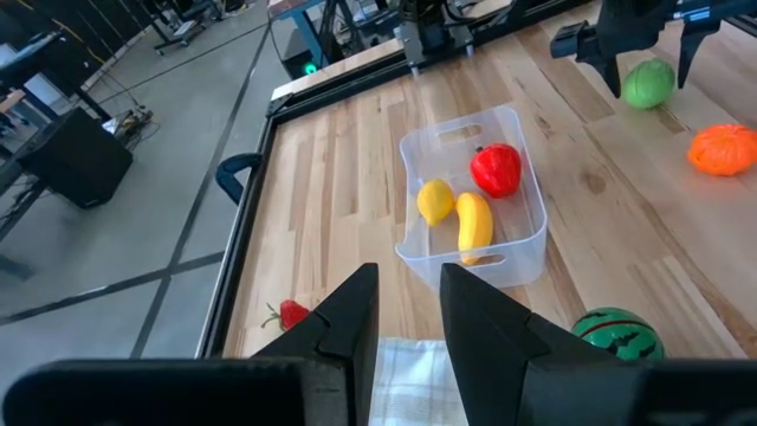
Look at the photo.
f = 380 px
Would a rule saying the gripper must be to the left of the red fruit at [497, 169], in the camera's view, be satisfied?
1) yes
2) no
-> 1
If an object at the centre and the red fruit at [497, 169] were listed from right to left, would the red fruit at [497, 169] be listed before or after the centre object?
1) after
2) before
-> 2
